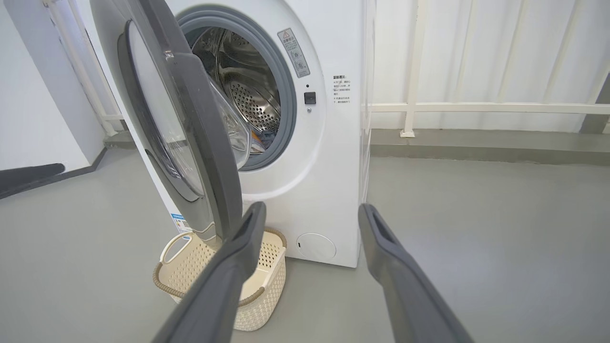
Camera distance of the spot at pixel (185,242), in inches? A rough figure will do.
23
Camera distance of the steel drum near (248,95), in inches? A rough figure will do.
19
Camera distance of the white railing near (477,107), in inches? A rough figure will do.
40
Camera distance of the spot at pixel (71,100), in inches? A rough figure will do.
49
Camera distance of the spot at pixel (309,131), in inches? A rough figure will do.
18
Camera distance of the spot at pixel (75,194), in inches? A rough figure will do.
44
